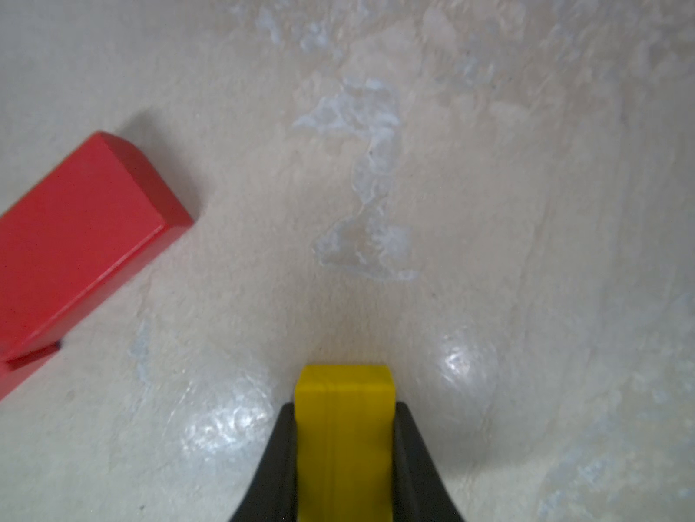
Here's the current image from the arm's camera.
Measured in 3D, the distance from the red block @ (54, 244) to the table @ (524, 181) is 140 millimetres.
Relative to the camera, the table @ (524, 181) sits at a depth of 93 millimetres.
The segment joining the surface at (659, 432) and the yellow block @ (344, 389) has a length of 114 millimetres.
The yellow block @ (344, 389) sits 84 millimetres from the camera.
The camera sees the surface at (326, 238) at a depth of 94 millimetres.
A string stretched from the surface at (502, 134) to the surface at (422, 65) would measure 32 millimetres.
